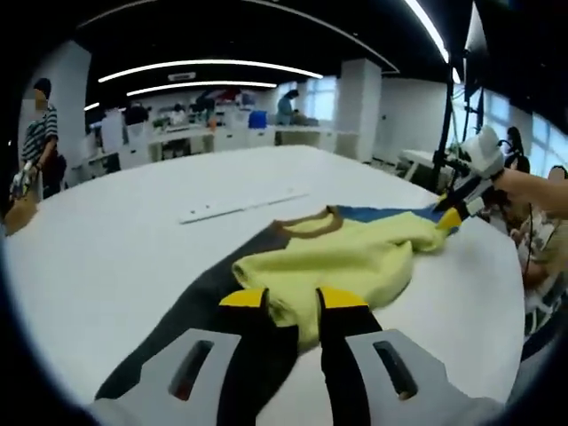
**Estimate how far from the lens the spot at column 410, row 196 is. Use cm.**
49

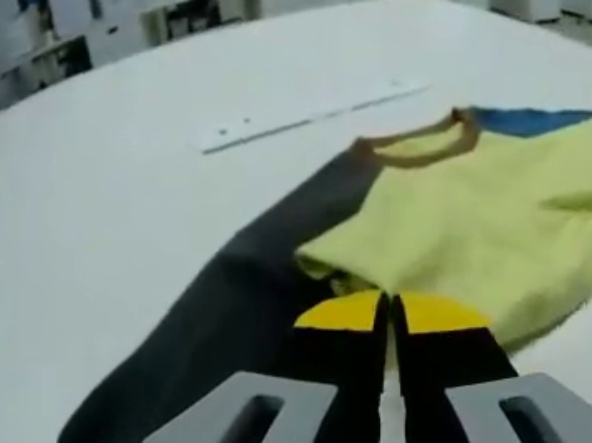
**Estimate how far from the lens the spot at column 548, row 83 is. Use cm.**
37

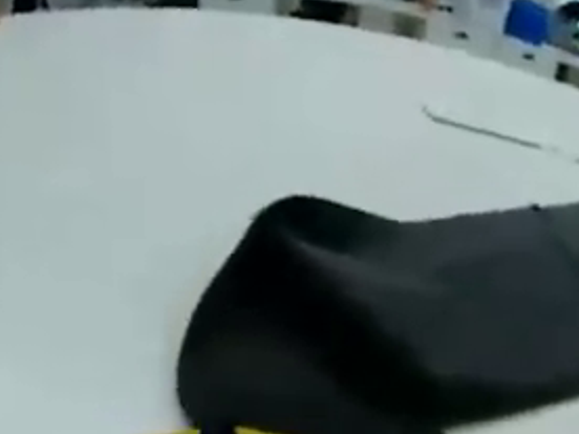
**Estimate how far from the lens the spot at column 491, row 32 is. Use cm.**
207

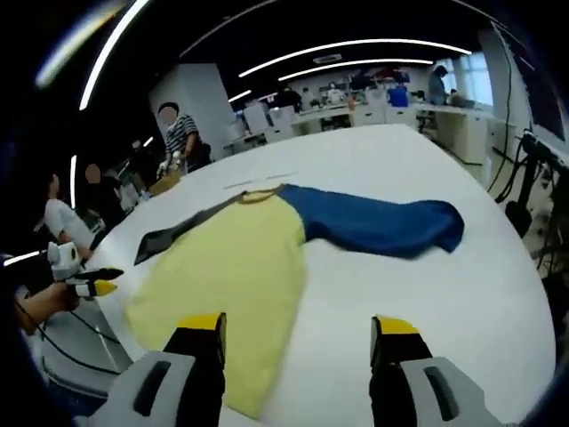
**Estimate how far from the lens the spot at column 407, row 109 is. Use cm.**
158

